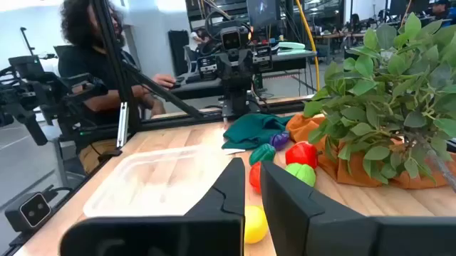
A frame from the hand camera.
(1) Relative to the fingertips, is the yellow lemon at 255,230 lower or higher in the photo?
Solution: lower
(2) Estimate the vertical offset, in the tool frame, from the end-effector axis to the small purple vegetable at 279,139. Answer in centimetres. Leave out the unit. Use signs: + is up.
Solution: -14.6
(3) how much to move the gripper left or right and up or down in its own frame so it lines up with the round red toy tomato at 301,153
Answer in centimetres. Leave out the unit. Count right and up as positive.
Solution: (12.1, -12.7)
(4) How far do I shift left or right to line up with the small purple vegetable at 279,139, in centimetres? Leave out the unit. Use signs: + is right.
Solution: 10.8
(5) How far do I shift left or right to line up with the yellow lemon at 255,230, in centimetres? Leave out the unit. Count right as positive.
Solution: 2.5
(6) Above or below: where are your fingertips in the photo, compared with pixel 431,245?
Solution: above
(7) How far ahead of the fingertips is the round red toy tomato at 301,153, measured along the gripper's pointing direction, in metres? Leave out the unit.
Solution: 0.267
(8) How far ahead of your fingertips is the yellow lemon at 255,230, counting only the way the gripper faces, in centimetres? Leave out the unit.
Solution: 12.3
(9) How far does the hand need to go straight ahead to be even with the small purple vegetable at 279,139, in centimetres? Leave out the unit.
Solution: 37.9
